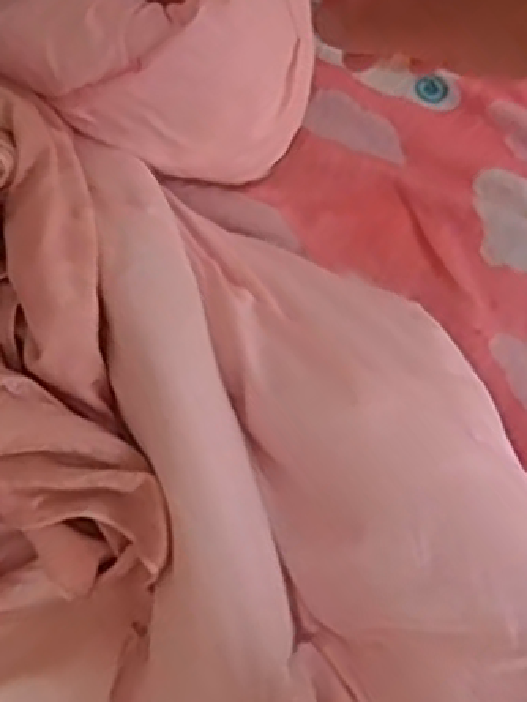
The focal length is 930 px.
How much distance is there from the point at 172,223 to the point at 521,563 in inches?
12.14

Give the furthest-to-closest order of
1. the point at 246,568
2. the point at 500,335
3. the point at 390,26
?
the point at 500,335 → the point at 246,568 → the point at 390,26

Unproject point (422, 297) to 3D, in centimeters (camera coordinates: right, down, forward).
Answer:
(11.8, -4.1, 69.4)

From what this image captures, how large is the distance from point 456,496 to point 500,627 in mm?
73

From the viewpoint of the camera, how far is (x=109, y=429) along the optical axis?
0.59 meters

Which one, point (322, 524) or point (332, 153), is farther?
point (332, 153)

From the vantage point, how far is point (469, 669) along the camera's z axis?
0.54m

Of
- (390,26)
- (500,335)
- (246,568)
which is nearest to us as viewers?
(390,26)

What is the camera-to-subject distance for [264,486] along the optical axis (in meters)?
0.60

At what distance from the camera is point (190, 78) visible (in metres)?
0.60

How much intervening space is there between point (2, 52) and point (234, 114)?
0.16 m

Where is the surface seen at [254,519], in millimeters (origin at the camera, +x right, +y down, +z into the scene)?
(-5, 100, 591)

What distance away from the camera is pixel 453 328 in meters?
0.68

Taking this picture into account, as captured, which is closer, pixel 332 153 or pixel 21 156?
pixel 21 156

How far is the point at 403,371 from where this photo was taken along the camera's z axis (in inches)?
24.64

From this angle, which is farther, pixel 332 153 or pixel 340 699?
pixel 332 153

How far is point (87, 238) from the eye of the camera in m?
0.60

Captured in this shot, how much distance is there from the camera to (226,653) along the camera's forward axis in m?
0.54

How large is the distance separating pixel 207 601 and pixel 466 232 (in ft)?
1.08

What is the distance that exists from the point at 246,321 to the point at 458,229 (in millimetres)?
195

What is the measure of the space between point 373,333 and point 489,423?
9.5 cm

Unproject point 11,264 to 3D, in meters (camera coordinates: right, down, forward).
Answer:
(-0.160, -0.056, 0.593)

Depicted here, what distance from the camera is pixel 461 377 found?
634 millimetres
